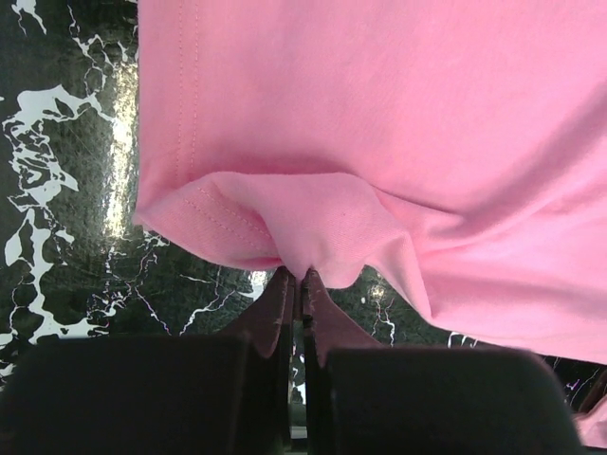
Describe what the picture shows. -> A pink piece of fabric with a stitched hem lies on a glossy black surface with white marbling, and a dark gripper at the bottom of the view is bunching up its edge.
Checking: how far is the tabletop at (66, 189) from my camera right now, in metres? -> 0.160 m
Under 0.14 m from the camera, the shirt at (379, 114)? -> no
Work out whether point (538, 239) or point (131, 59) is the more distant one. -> point (538, 239)
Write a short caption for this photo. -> A dark gripper pinches the edge of a pink cloth on a black and white marbled surface.
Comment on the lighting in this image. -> Bright enough to see clearly, with glare on the glossy surface.
